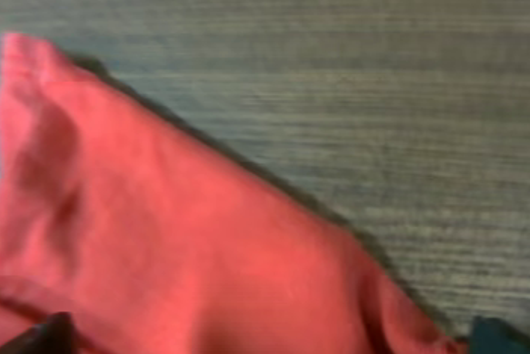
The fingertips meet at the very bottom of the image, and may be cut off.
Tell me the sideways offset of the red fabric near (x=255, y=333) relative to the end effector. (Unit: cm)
0.7 to the left

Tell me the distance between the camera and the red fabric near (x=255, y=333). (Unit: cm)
12.0

